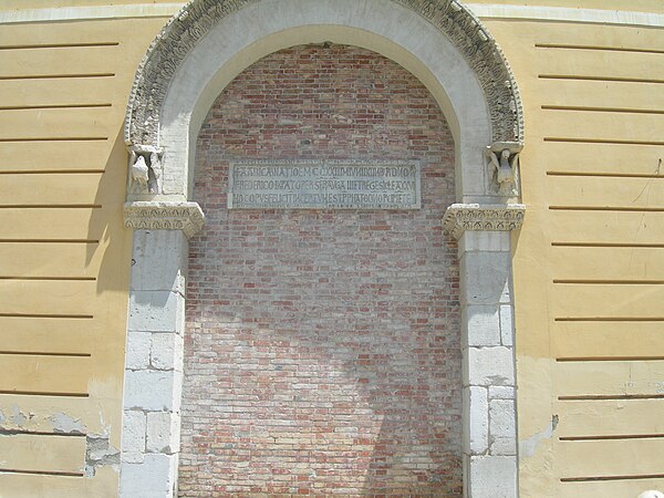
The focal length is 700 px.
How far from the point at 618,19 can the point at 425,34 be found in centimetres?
231

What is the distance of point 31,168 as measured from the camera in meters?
7.98

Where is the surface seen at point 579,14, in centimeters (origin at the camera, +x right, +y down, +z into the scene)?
(295, -279, 830)

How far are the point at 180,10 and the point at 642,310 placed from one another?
6.20 meters

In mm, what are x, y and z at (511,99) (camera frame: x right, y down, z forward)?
(2044, -1704, 7906)

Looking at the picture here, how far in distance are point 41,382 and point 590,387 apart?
588cm

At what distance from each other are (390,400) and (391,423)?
0.25 meters

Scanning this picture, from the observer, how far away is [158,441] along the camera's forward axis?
7301 mm

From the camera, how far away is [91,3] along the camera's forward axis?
839 cm

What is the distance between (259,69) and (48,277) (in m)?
3.55

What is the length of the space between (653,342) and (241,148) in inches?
204

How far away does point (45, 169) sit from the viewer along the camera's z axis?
7.97m

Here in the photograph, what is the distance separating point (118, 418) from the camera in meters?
7.33

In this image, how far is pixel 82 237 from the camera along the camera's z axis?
305 inches

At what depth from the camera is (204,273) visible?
8141 millimetres

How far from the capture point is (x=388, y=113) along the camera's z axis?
8.59 meters

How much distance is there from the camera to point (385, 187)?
8.34 meters

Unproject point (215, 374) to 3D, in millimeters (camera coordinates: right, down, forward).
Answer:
(-1327, 1428, 7906)
